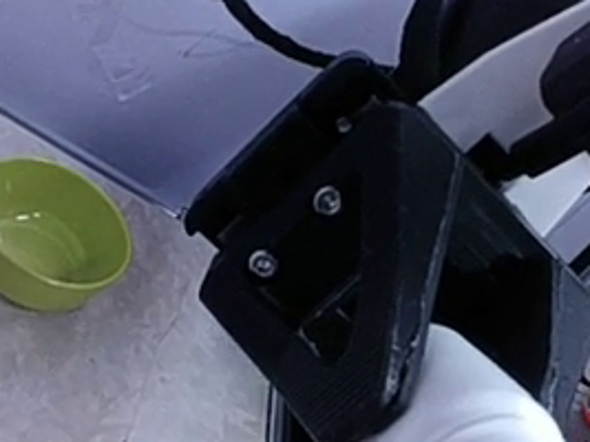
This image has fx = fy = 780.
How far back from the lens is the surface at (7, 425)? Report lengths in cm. 41.9 cm.
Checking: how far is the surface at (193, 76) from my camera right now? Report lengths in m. 0.679 m.
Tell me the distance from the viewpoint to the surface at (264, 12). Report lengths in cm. 64.1 cm.
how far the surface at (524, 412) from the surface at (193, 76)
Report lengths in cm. 60.2 cm.
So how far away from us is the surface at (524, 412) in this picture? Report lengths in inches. 4.4 in.
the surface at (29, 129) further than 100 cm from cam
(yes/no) No.
